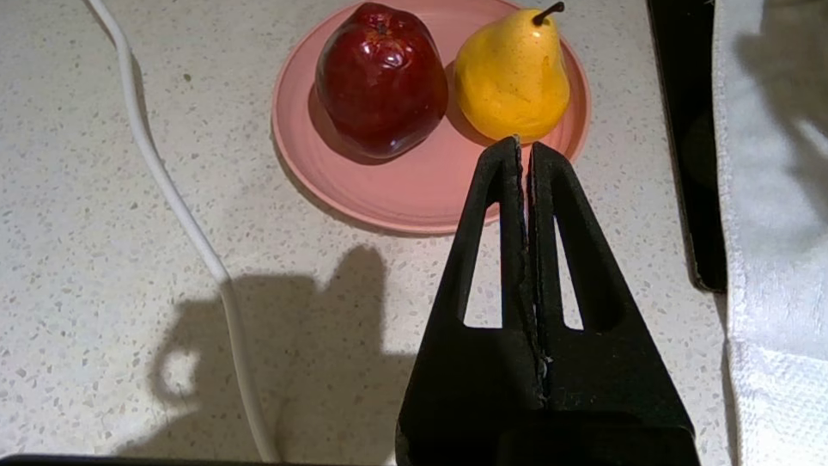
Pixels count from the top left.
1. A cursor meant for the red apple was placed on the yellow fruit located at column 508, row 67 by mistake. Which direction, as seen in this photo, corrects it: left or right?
left
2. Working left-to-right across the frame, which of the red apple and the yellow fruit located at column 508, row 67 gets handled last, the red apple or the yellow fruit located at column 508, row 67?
the yellow fruit
